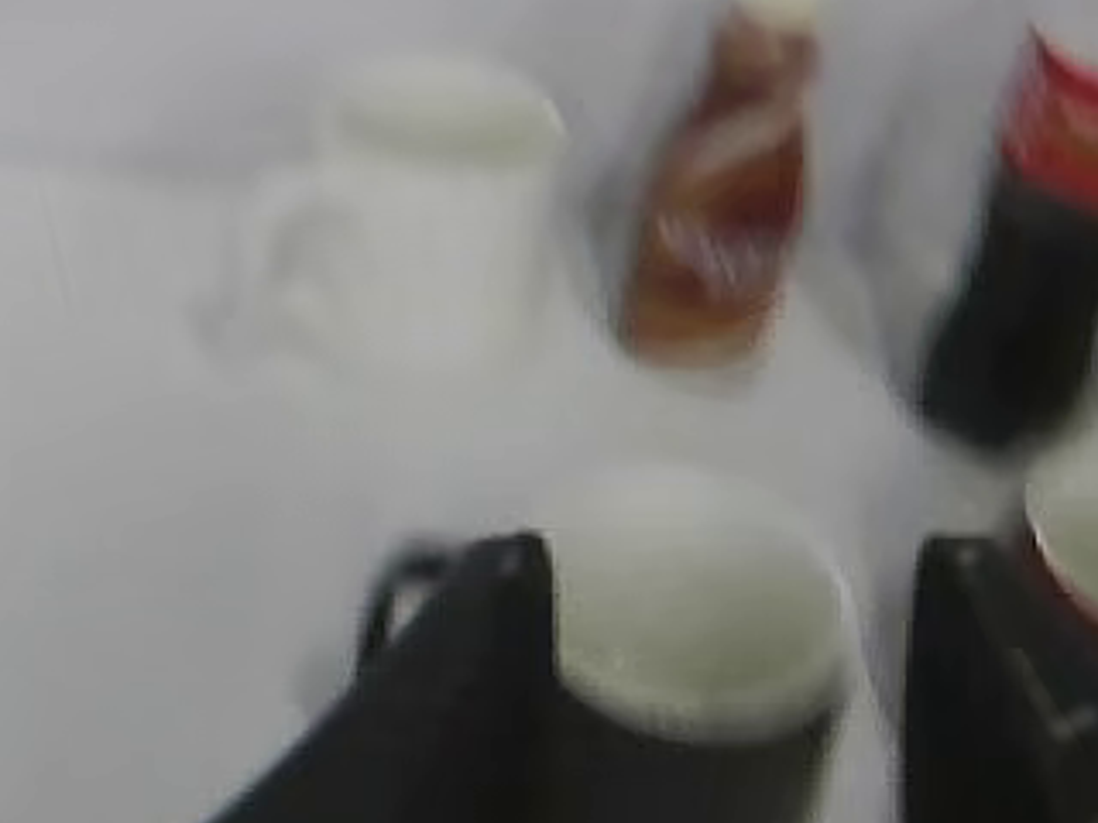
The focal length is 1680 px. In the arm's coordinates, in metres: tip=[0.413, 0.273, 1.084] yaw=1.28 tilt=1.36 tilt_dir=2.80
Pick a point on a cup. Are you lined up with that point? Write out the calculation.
Cup: pixel (684, 797)
Going straight down, the gripper lands: below the picture
Gap right in the picture ≈ 0.040 m
Gap up in the picture ≈ 0.150 m
Picture right, in the arm's axes = (cos(yaw), sin(yaw)) = (cos(1.28), sin(1.28)) = (0.287, 0.958)
Picture up, in the arm's axes = (-sin(yaw), cos(yaw)) = (-0.958, 0.287)
Move = gap right × picture right + gap up × picture up = 0.040 × (0.287, 0.958) + 0.150 × (-0.958, 0.287) = (-0.132, 0.081) m
New position = tip + move = (0.413, 0.273) + (-0.132, 0.081) = (0.281, 0.354) m
Distance to move = √((-0.132)² + 0.081²) = 0.155 m
Lined up (within 0.02 m)? 0.155 ≥ 0.02, so no
